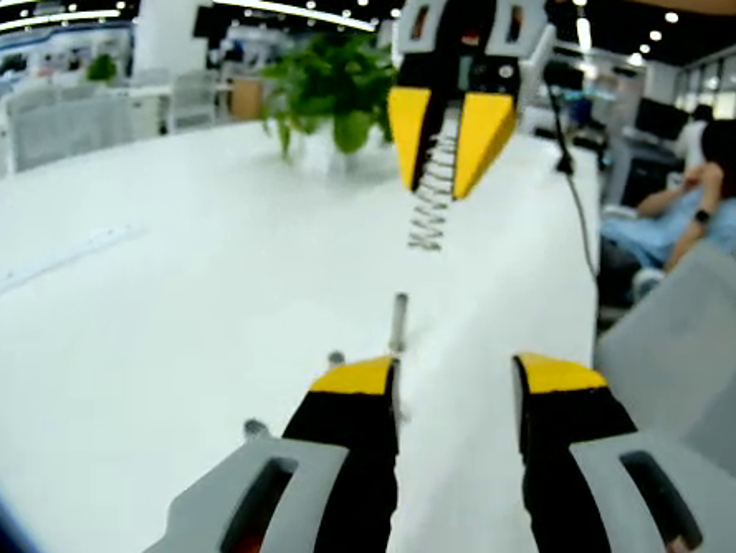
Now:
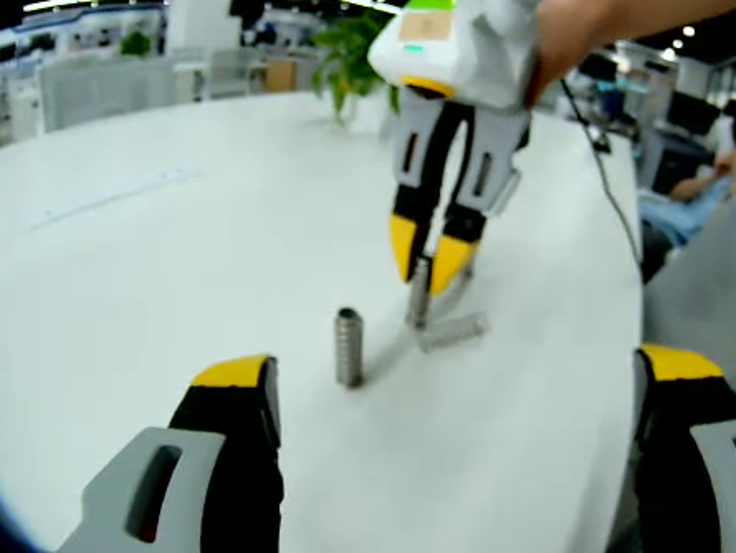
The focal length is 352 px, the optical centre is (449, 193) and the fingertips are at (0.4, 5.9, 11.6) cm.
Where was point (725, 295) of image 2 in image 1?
[680, 358]
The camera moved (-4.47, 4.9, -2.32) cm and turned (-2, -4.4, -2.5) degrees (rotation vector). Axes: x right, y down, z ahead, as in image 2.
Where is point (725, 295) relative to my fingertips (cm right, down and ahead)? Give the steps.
Match in image 1: (680, 358)
Lens distortion: too large to triangulate
Estimated depth ≈ 22.1 cm
Right of the camera ≈ 23.4 cm
Down from the camera ≈ 8.7 cm
From the fingertips = (right, down, depth) - fingertips = (23.4, 8.7, 22.1) - (0.4, 5.9, 11.6) = (23.0, 2.8, 10.5) cm
If I closed now, would that point be between the fingertips? no
